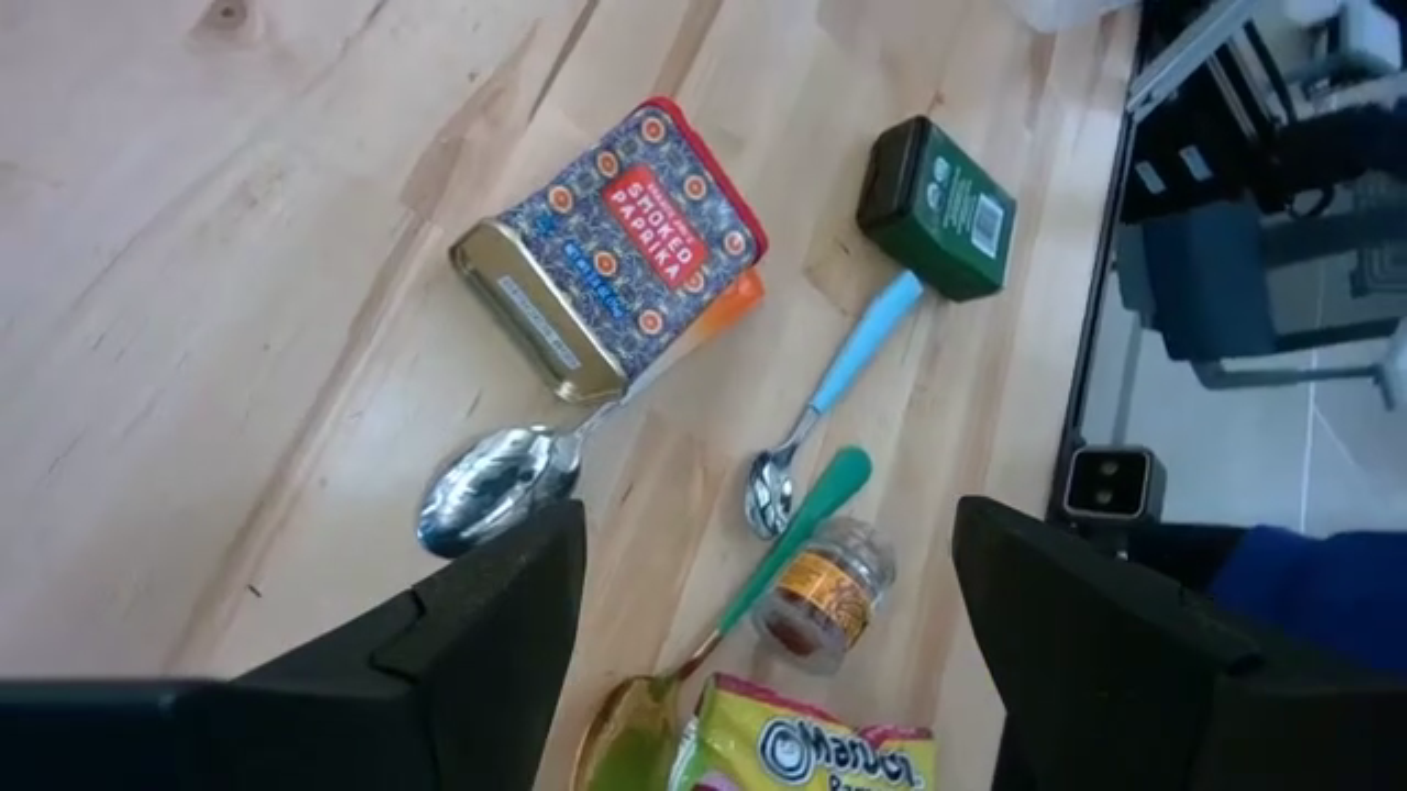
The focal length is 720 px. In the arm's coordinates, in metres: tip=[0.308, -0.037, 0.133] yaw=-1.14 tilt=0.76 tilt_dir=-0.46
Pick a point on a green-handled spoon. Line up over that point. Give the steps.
Green-handled spoon: pixel (632, 732)
Spot straight below the gripper: (477, 500)
Error right in the picture ≈ 0.052 m
Error up in the picture ≈ -0.080 m
Picture right, in the arm's axes = (cos(yaw), sin(yaw)) = (cos(-1.14), sin(-1.14)) = (0.418, -0.909)
Picture up, in the arm's axes = (-sin(yaw), cos(yaw)) = (0.909, 0.418)
Move = error right × picture right + error up × picture up = 0.052 × (0.418, -0.909) + (-0.080) × (0.909, 0.418) = (-0.051, -0.081) m
New position = tip + move = (0.308, -0.037) + (-0.051, -0.081) = (0.257, -0.118) m
Length of the move = √((-0.051)² + (-0.081)²) = 0.096 m
Lined up before moving (within 0.02 m)? 0.096 ≥ 0.02, so no
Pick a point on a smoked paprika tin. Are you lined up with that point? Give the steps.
Smoked paprika tin: pixel (607, 260)
Spot straight below the gripper: (477, 500)
Error right in the picture ≈ 0.025 m
Error up in the picture ≈ 0.072 m
Picture right, in the arm's axes = (cos(yaw), sin(yaw)) = (cos(-1.14), sin(-1.14)) = (0.418, -0.909)
Picture up, in the arm's axes = (-sin(yaw), cos(yaw)) = (0.909, 0.418)
Move = error right × picture right + error up × picture up = 0.025 × (0.418, -0.909) + 0.072 × (0.909, 0.418) = (0.076, 0.007) m
New position = tip + move = (0.308, -0.037) + (0.076, 0.007) = (0.384, -0.030) m
Length of the move = √(0.076² + 0.007²) = 0.076 m
Lined up (within 0.02 m)? 0.076 ≥ 0.02, so no
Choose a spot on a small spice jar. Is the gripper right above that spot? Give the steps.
Small spice jar: pixel (814, 614)
Spot straight below the gripper: (477, 500)
Error right in the picture ≈ 0.117 m
Error up in the picture ≈ -0.044 m
Picture right, in the arm's axes = (cos(yaw), sin(yaw)) = (cos(-1.14), sin(-1.14)) = (0.418, -0.909)
Picture up, in the arm's axes = (-sin(yaw), cos(yaw)) = (0.909, 0.418)
Move = error right × picture right + error up × picture up = 0.117 × (0.418, -0.909) + (-0.044) × (0.909, 0.418) = (0.009, -0.125) m
New position = tip + move = (0.308, -0.037) + (0.009, -0.125) = (0.317, -0.162) m
Length of the move = √(0.009² + (-0.125)²) = 0.125 m
Lined up (within 0.02 m)? 0.125 ≥ 0.02, so no
